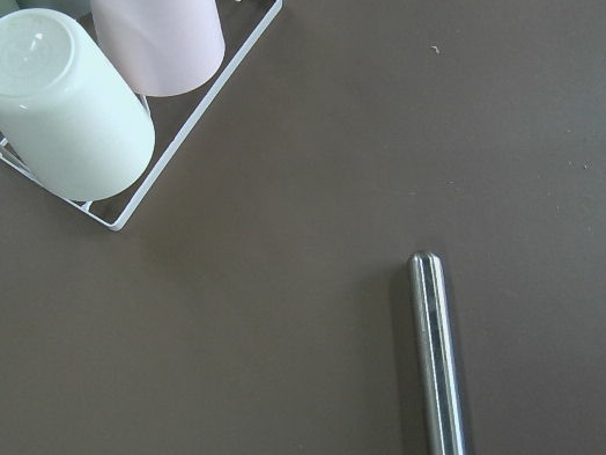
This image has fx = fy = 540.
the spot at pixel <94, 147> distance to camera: 26.9 cm
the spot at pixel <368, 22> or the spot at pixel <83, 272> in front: the spot at pixel <83, 272>
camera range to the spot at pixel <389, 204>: 40.7 cm
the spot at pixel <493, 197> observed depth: 41.5 cm
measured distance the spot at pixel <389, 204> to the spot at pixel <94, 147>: 22.0 cm
